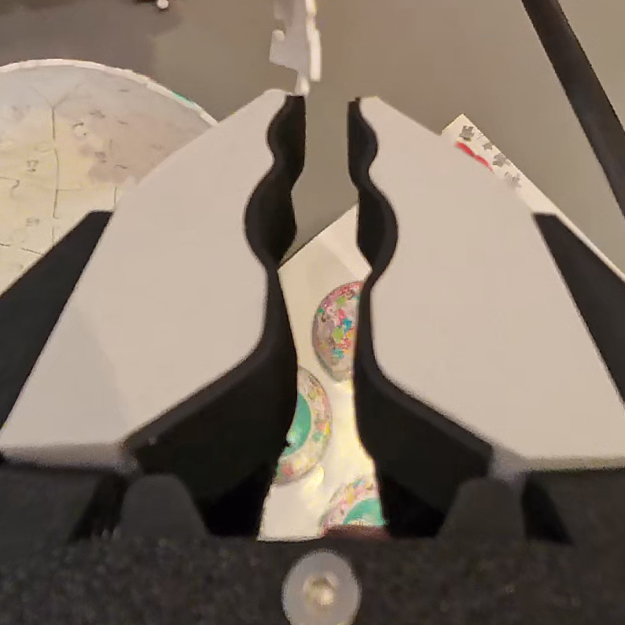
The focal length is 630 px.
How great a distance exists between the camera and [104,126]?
8.86 inches

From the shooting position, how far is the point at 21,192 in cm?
24.5

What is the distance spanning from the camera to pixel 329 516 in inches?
10.93

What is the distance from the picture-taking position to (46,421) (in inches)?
2.78

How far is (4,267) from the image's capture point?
0.253 metres

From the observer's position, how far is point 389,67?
0.313m

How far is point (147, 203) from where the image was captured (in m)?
0.095

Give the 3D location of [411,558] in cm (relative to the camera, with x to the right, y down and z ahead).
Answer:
(0.8, 1.8, 5.8)

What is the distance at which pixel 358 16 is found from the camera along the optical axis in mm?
315

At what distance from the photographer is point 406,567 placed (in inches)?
2.26
